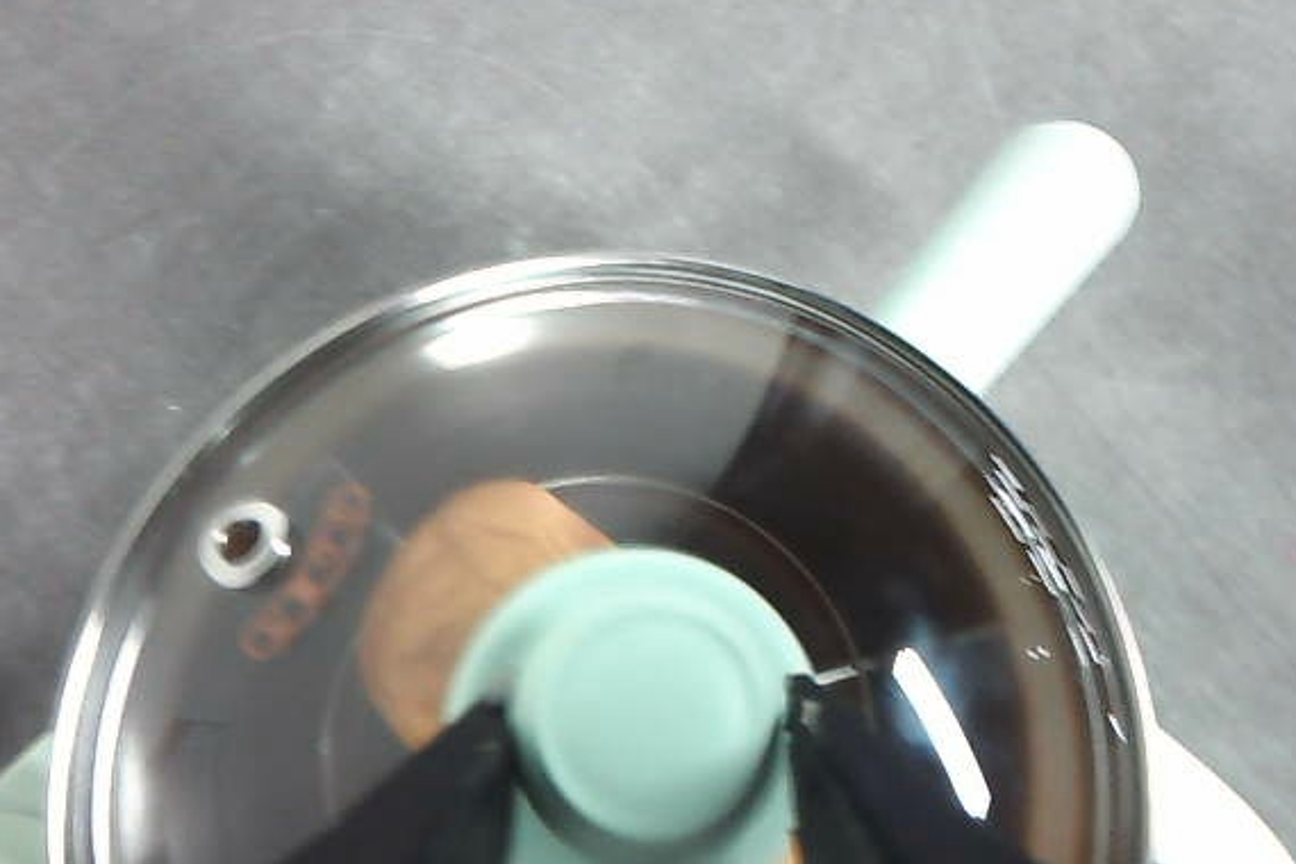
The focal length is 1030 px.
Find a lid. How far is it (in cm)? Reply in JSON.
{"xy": [690, 469], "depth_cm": 18.1}
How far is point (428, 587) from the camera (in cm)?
16.7
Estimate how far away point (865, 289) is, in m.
0.340
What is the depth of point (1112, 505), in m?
0.322
